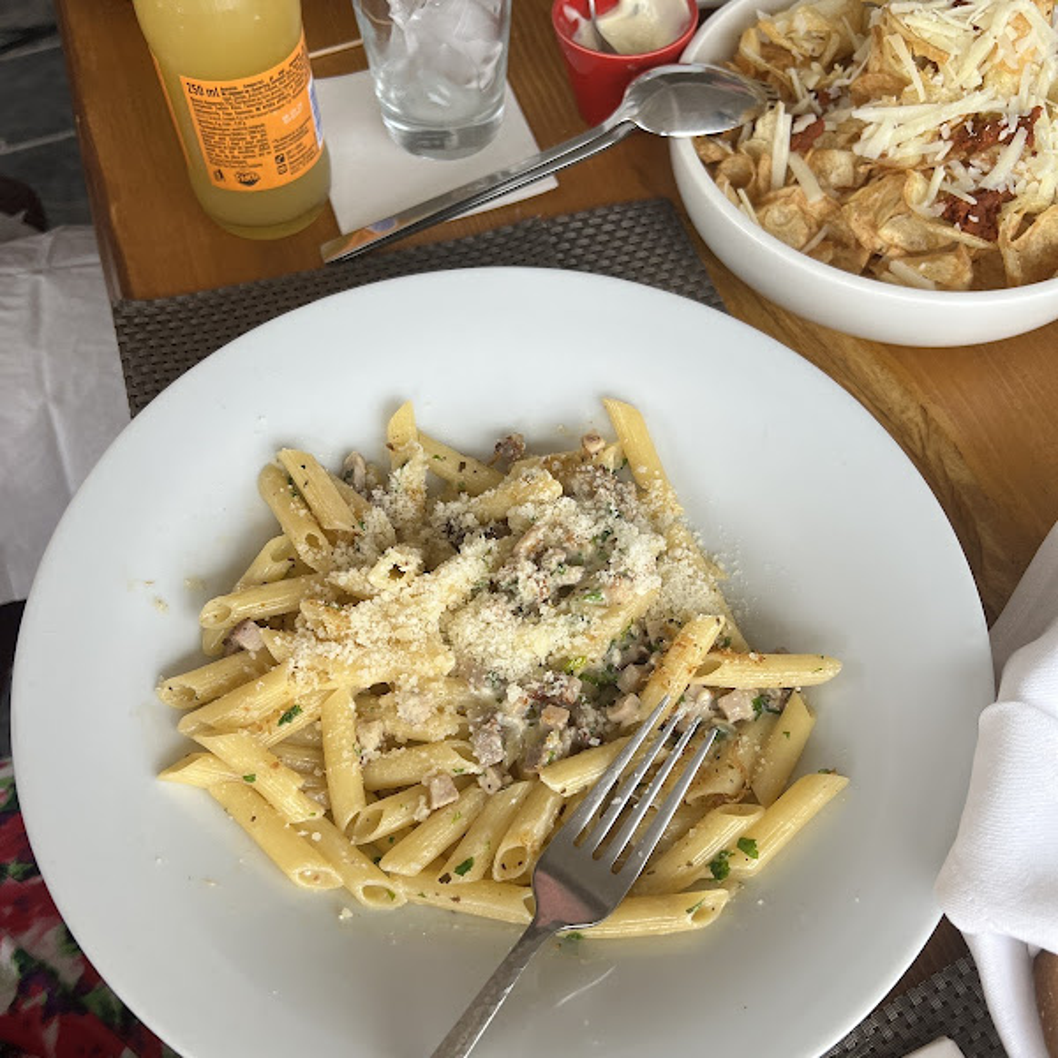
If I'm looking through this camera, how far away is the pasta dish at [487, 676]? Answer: 57.0 cm
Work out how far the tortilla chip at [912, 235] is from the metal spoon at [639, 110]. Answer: 11.6 cm
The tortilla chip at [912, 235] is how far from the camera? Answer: 62.8 cm
